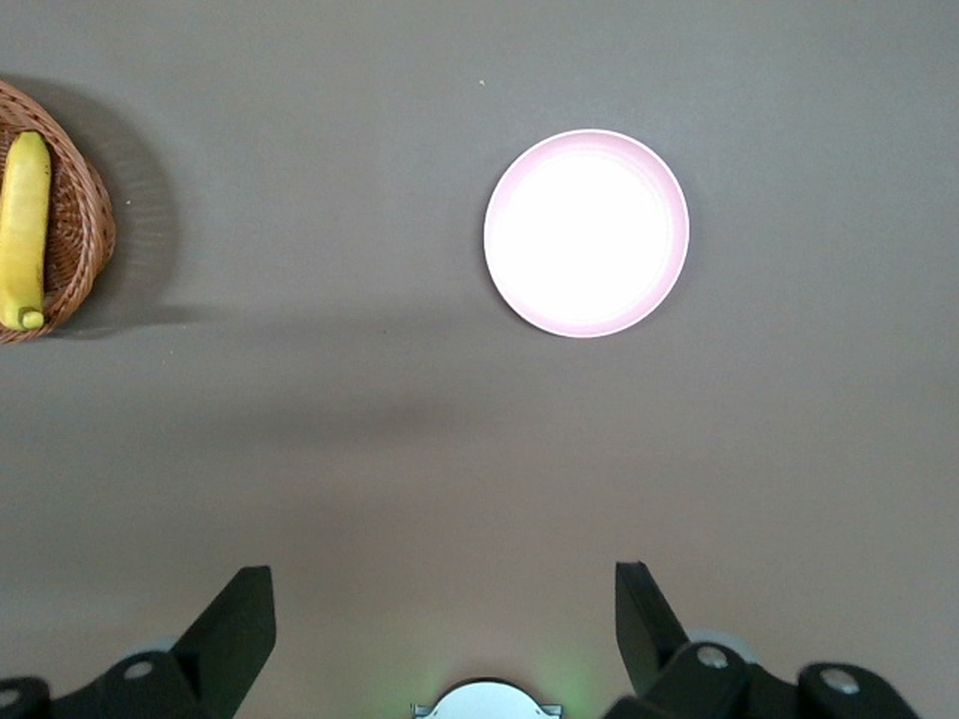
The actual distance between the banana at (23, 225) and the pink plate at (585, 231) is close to 52.9 centimetres.
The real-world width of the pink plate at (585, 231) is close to 19.9 centimetres.
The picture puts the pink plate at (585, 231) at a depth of 57.3 centimetres.
